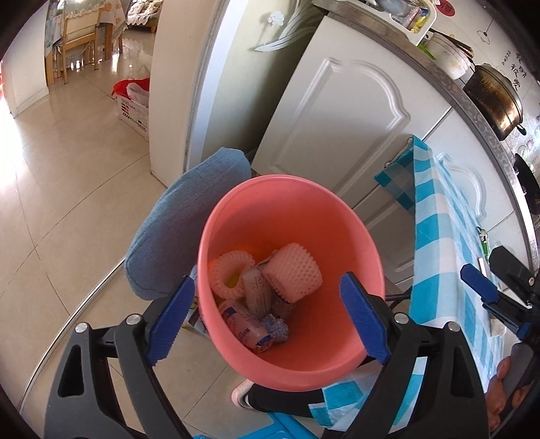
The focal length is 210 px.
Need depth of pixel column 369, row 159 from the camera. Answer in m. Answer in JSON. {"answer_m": 0.537}
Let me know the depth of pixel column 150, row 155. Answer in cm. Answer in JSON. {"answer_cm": 67.1}
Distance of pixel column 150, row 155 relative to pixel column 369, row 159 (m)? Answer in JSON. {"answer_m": 0.760}
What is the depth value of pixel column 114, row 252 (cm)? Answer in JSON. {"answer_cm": 55.5}
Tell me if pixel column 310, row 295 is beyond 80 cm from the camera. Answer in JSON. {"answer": false}
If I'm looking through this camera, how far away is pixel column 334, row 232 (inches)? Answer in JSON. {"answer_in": 10.7}
